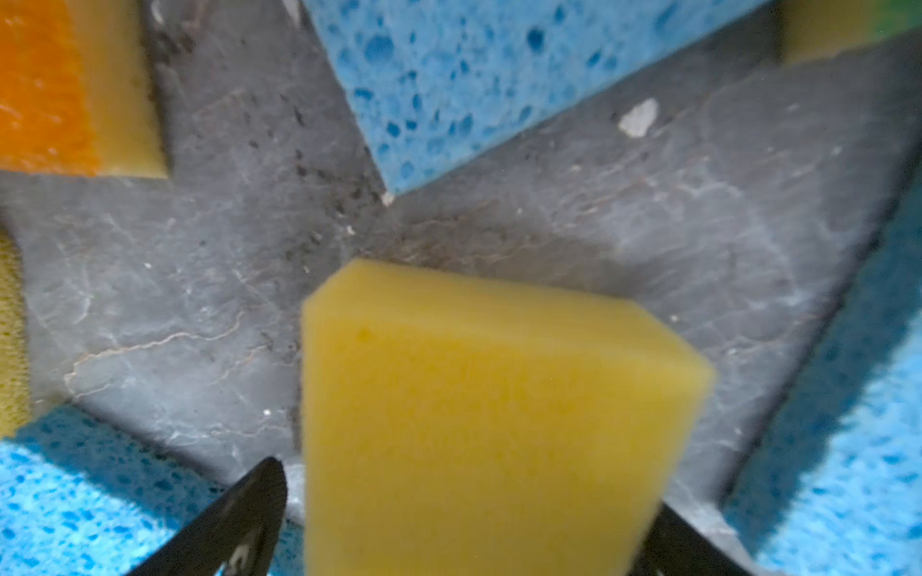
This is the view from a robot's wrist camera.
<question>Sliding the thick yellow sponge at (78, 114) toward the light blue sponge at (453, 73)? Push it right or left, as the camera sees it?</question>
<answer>right</answer>
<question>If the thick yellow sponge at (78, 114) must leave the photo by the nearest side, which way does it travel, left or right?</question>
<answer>left</answer>
